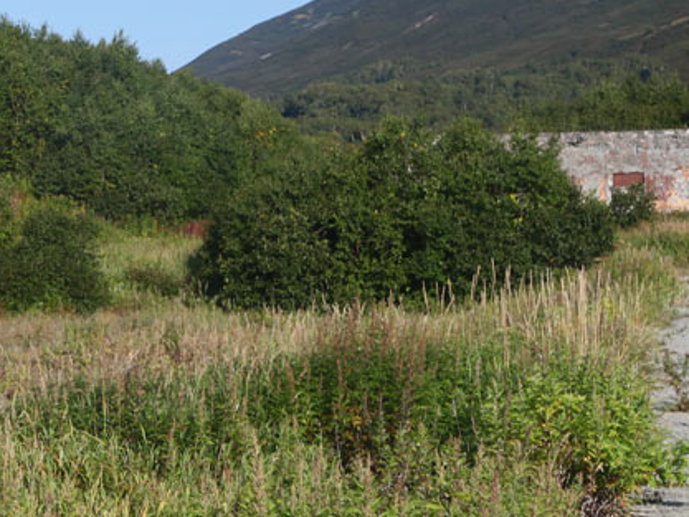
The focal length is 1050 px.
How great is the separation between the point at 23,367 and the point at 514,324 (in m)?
4.22

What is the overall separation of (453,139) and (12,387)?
33.7 ft

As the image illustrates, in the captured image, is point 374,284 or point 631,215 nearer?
point 374,284

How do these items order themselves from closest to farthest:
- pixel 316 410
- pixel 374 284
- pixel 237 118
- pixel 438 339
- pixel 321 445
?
pixel 321 445
pixel 316 410
pixel 438 339
pixel 374 284
pixel 237 118

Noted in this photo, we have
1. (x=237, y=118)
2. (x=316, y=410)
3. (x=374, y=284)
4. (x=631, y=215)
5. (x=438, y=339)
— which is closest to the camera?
(x=316, y=410)

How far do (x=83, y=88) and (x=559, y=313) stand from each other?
29983 mm

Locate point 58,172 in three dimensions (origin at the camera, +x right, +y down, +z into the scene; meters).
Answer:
(-8.49, -2.55, 30.66)

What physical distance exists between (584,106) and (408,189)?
38.8 metres

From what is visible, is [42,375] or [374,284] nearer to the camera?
[42,375]

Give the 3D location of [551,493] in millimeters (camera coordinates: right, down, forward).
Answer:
(969, 1103, 5009)

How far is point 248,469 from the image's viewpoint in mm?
4891

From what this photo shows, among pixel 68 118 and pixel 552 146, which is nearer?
pixel 552 146

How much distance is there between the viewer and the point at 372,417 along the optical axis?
6556mm

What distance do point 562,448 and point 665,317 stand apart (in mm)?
7923

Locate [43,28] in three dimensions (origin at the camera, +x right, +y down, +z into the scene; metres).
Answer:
(-11.74, -8.96, 40.14)

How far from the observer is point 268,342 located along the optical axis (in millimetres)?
8572

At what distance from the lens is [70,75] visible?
35.8m

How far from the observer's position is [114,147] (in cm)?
3175

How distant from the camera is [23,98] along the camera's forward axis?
31805mm

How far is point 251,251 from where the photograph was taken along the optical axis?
53.3 feet

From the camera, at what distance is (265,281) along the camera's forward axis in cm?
1595

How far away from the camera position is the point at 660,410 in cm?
833

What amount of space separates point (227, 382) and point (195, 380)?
0.40 metres
